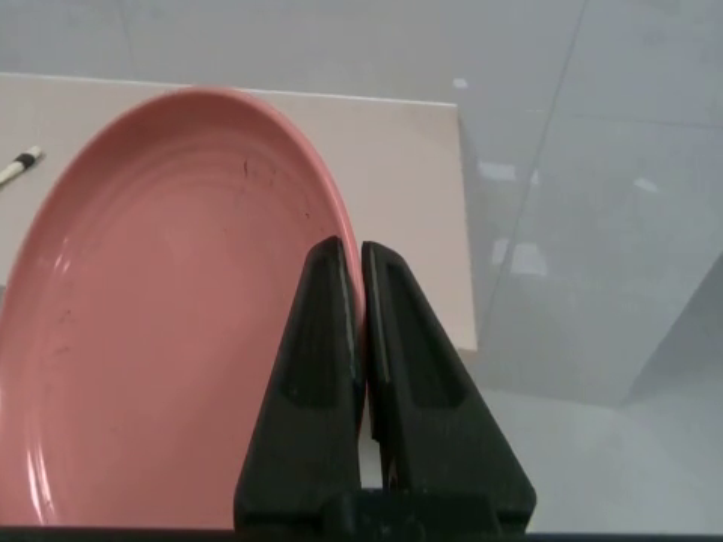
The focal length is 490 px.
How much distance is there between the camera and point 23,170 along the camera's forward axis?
69.8cm

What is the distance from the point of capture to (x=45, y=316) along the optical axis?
0.185m

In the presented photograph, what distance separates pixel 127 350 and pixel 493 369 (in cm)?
132.0

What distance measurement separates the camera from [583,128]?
3.046ft

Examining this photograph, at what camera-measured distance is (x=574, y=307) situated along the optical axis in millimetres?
1213

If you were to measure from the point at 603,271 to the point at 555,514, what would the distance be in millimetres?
570

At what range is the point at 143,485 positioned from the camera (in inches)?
6.16

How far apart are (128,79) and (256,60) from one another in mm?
263

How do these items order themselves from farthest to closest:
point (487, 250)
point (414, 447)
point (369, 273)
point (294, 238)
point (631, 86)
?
1. point (487, 250)
2. point (631, 86)
3. point (294, 238)
4. point (369, 273)
5. point (414, 447)

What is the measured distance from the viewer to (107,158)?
172mm

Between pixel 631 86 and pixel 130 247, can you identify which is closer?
pixel 130 247

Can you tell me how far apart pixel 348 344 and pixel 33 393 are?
0.158m

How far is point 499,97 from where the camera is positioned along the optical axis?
90.0 cm

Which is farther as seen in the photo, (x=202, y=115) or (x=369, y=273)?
(x=202, y=115)

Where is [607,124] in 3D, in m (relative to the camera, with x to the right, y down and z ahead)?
(0.443, -0.267, 0.922)

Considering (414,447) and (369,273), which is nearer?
(414,447)

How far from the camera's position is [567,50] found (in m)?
0.843

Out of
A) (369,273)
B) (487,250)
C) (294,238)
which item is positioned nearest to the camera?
(369,273)

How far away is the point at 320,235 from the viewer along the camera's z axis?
0.435 feet

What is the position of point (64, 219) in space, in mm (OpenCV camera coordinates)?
(-117, -21, 182)

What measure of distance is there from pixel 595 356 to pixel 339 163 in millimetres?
930

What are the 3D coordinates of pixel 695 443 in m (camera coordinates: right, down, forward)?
(0.862, 0.448, 1.339)

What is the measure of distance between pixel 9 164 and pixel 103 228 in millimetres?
672
